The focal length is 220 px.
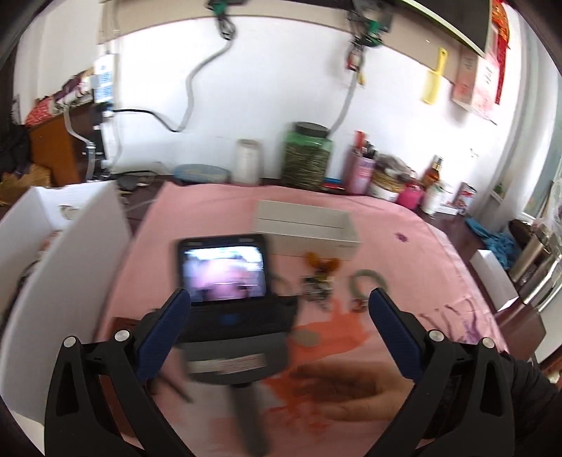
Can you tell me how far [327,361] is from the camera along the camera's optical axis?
233mm

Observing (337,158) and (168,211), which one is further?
(337,158)

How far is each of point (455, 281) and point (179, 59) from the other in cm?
82.5

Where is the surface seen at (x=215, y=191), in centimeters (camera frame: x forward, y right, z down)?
(46.1, -14.1, -8.6)

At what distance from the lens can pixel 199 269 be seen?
165 millimetres

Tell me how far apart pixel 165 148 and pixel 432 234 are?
0.76 meters

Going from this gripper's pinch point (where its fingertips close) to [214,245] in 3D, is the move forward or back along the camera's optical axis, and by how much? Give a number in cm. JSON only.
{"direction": "forward", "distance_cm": 4.5}

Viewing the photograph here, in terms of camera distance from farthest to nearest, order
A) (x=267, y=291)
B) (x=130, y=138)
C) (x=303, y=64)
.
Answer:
(x=130, y=138) > (x=303, y=64) > (x=267, y=291)

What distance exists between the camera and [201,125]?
0.48 metres

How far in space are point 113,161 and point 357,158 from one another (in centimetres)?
72.1

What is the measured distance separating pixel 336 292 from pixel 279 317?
0.627 ft

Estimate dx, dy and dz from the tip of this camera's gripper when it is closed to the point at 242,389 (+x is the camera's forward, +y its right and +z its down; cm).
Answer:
(2.2, -3.3, 10.4)

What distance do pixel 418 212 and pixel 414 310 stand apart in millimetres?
391

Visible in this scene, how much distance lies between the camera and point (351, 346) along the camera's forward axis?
0.25 meters

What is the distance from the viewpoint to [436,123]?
0.48 meters

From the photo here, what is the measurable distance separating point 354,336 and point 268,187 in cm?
34.7

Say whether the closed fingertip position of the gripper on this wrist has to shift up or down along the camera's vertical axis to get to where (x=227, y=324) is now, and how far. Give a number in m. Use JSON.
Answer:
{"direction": "down", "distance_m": 0.033}

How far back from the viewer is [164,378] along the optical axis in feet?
0.61

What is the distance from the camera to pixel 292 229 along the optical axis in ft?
1.40

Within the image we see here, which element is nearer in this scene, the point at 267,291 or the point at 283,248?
the point at 267,291

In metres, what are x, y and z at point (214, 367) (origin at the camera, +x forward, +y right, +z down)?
(0.126, -0.046, 0.097)

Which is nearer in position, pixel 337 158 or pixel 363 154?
pixel 363 154

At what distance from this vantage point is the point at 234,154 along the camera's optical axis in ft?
1.63

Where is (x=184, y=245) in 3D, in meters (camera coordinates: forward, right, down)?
(0.168, -0.080, 0.013)

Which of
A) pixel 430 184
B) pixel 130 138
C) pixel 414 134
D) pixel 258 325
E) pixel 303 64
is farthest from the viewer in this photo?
pixel 430 184

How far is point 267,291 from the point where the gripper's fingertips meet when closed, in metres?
0.05

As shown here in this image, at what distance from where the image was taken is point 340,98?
45.5 centimetres
